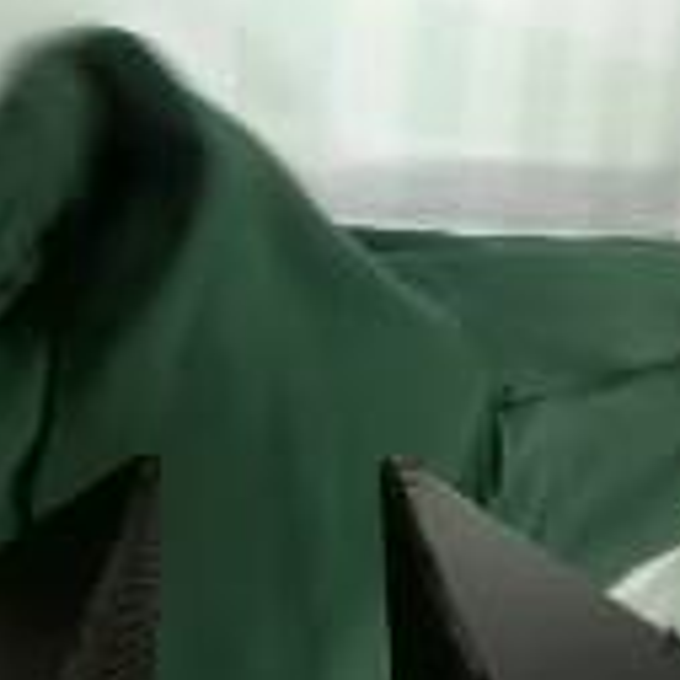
In camera coordinates, pixel (291, 40) has a depth of 292mm.
From the viewpoint of this photo, pixel (291, 115) is 296mm away.
Pixel (313, 104) appears at a camera distance of 303mm.
The camera's distance to pixel (666, 109) is greater than its distance to pixel (484, 168) by 149mm.
In camera coordinates, pixel (671, 136) has a depth of 549mm.
The vector from pixel (666, 109) to pixel (484, 168) has a length of 180mm.
The estimated depth of pixel (436, 195) from the camera is 363mm.
